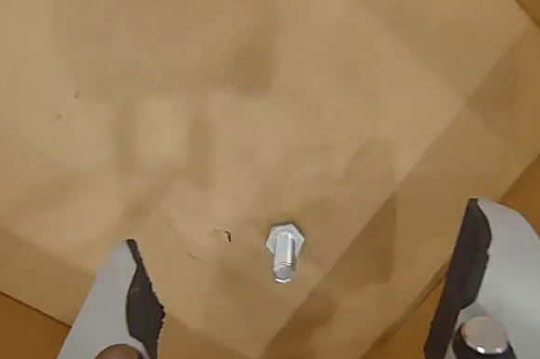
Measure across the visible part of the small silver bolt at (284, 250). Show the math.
True span ≈ 2.3 cm
Edges: (284, 223), (284, 283)
Apparent span = 283 - 223 = 60 px
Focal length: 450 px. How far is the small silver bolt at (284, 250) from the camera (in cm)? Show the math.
Depth = focal length · true span / apparent span = 450 · 2.3 / 60 = 17.2 cm
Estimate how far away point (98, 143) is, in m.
0.155
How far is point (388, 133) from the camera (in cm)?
16.7
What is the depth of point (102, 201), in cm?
16.2
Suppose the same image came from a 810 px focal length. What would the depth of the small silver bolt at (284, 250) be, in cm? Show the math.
Depth = focal length · true span / apparent span = 810 · 2.3 / 60 = 31.0 cm
